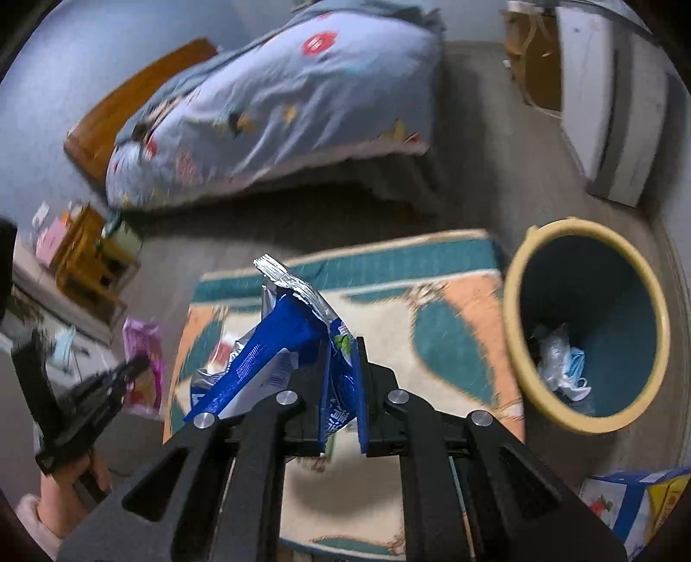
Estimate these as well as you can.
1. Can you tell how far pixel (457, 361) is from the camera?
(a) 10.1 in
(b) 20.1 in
a
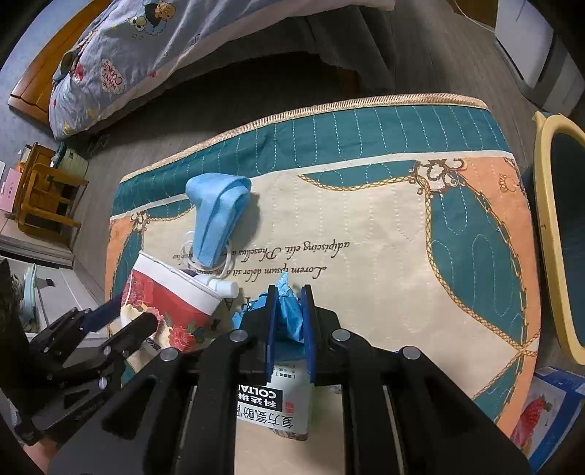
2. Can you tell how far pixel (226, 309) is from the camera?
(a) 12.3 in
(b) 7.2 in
b
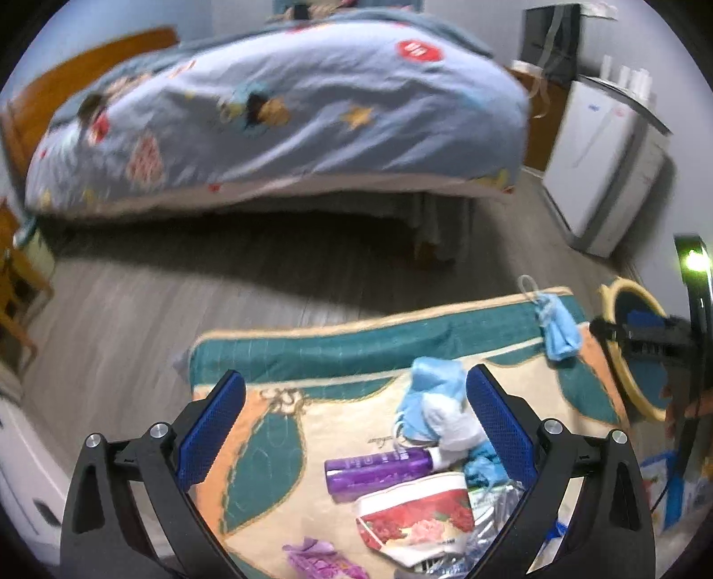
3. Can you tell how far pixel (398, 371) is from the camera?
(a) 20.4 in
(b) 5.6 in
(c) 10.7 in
c
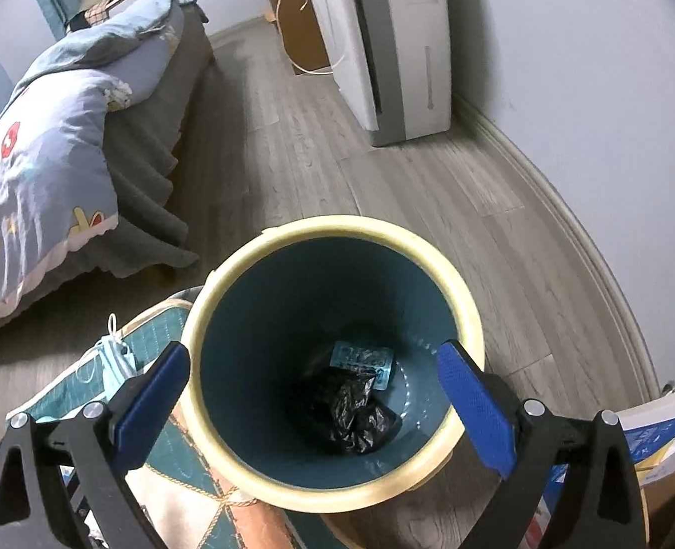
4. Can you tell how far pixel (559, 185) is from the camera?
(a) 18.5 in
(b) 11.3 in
a
